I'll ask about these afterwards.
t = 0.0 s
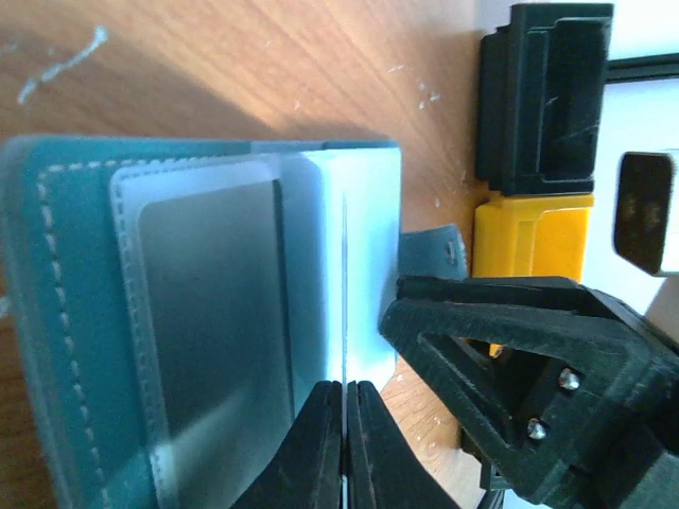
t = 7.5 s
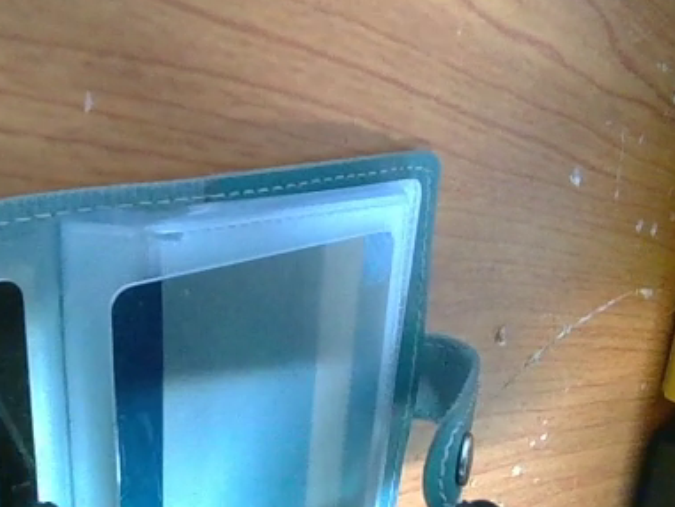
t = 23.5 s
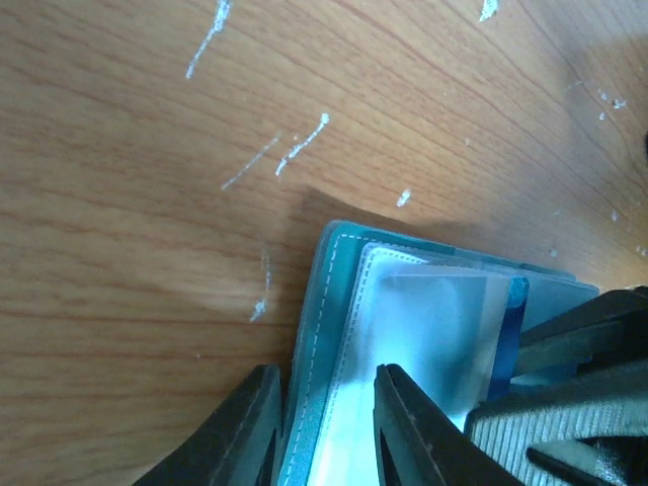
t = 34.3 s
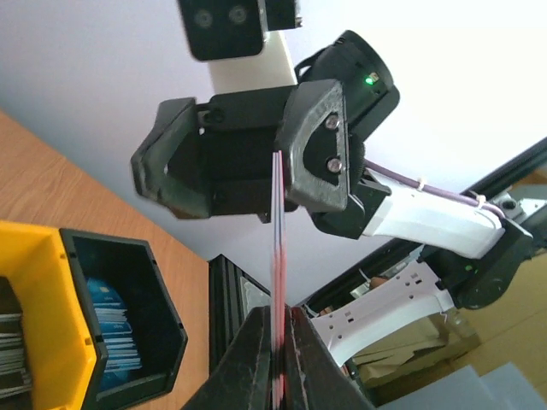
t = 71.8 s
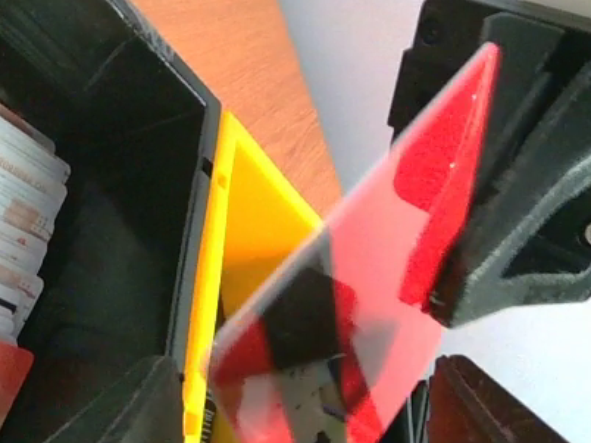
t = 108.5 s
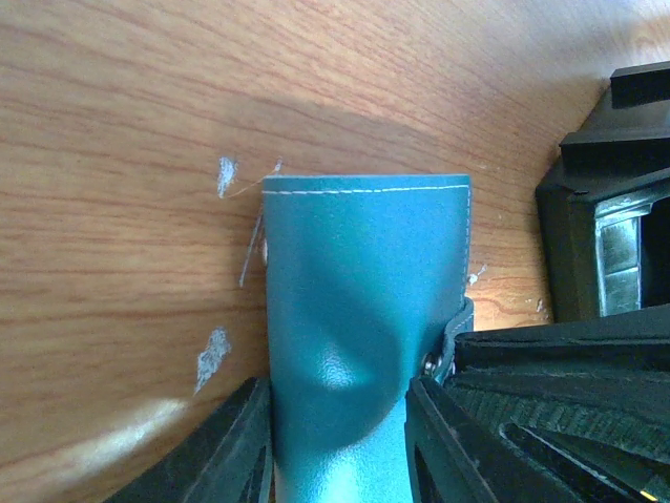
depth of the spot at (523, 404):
9 cm.
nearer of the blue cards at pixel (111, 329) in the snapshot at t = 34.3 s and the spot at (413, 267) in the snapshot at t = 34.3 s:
The blue cards at pixel (111, 329) in the snapshot at t = 34.3 s.
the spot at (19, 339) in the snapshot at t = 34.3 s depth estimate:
30 cm.
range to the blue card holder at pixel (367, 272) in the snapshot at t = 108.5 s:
8 cm.
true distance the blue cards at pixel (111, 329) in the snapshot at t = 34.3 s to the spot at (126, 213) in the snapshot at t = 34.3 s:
25 cm.
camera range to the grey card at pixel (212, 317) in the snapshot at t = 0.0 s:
9 cm.
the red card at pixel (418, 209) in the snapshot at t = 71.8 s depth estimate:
8 cm.
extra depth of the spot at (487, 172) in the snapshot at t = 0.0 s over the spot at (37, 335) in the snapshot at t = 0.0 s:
24 cm.
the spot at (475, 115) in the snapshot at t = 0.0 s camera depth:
30 cm.
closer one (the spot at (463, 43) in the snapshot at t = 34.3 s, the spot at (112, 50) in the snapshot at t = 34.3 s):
The spot at (112, 50) in the snapshot at t = 34.3 s.
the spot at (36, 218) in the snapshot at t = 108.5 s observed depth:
6 cm.
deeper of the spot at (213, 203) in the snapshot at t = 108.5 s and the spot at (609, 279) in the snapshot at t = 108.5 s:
The spot at (609, 279) in the snapshot at t = 108.5 s.
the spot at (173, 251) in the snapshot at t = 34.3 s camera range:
62 cm.
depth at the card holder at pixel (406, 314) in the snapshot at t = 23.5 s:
11 cm.
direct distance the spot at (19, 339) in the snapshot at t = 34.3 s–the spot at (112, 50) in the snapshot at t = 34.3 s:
43 cm.
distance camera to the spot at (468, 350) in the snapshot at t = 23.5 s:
12 cm.
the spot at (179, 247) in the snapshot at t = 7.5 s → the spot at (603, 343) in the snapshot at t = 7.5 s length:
19 cm.
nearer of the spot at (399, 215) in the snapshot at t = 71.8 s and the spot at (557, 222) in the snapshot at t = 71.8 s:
The spot at (399, 215) in the snapshot at t = 71.8 s.
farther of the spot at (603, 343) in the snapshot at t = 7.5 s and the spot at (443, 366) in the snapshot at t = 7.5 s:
The spot at (603, 343) in the snapshot at t = 7.5 s.
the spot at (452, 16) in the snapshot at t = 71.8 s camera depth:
16 cm.
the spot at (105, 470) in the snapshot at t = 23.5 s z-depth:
8 cm.
